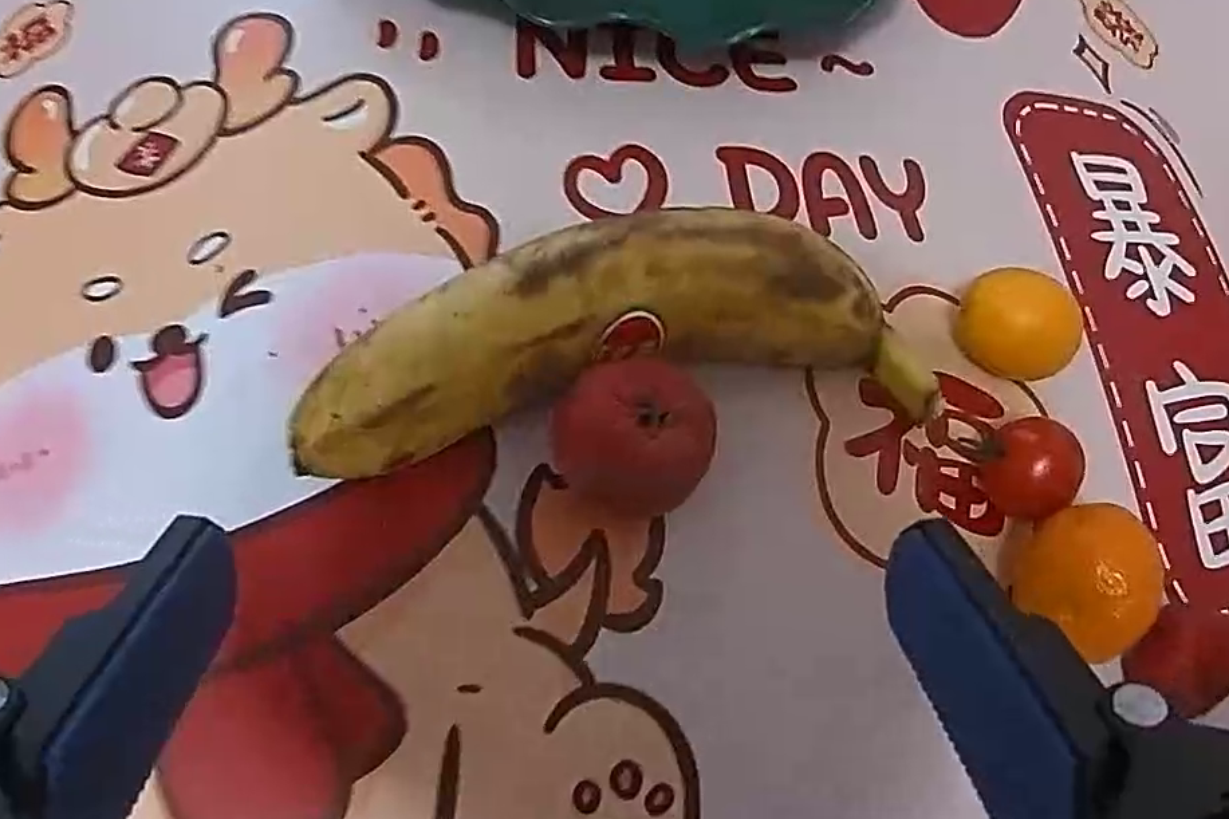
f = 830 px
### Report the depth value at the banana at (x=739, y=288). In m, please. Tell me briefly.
The depth of the banana at (x=739, y=288) is 0.180 metres.

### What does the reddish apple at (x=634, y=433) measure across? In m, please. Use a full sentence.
To grasp the reddish apple at (x=634, y=433), the gripper must open about 0.034 metres.

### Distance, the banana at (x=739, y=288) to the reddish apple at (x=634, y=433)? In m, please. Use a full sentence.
The reddish apple at (x=634, y=433) lies at a distance from the banana at (x=739, y=288) of about 0.042 metres.

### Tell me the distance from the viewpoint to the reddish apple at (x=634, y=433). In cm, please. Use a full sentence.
In this image, the depth of the reddish apple at (x=634, y=433) is roughly 16.3 centimetres.

